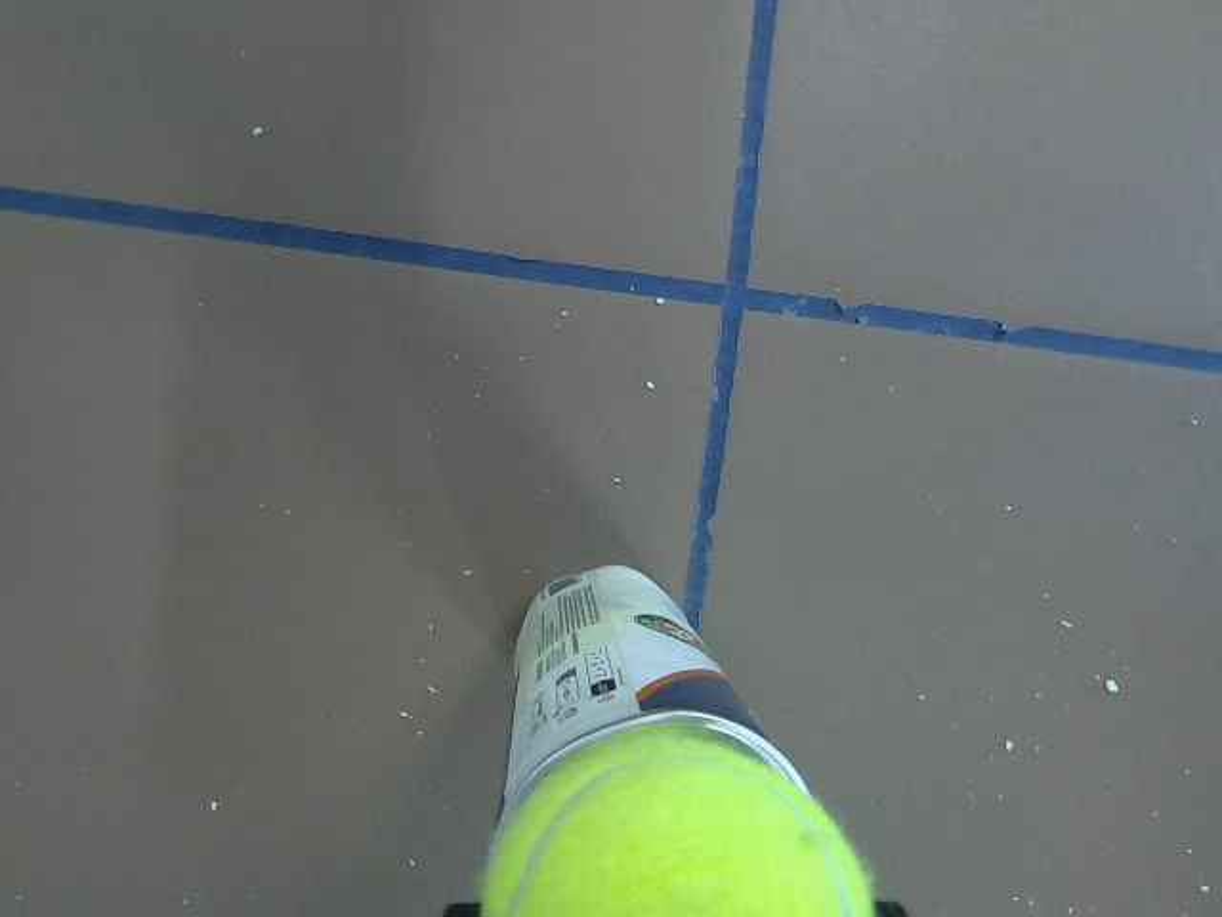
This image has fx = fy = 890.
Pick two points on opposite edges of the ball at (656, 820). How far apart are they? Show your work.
Real size: about 6.8 cm
Opposite edges: (503, 820), (833, 820)
Size in the image = 833 - 503 = 330 px
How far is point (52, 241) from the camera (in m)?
0.376
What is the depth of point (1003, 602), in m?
0.421
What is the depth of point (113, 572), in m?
0.388
